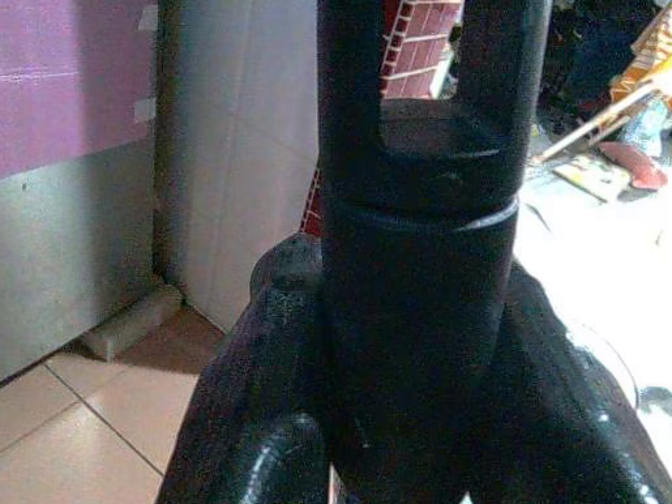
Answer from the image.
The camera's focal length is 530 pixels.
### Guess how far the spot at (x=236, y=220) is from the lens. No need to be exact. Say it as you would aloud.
forty inches

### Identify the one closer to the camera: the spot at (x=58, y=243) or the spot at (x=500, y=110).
the spot at (x=500, y=110)

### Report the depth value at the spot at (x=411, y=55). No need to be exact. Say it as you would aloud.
twenty-eight inches

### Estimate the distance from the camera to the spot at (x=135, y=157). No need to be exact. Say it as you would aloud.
thirty-five inches

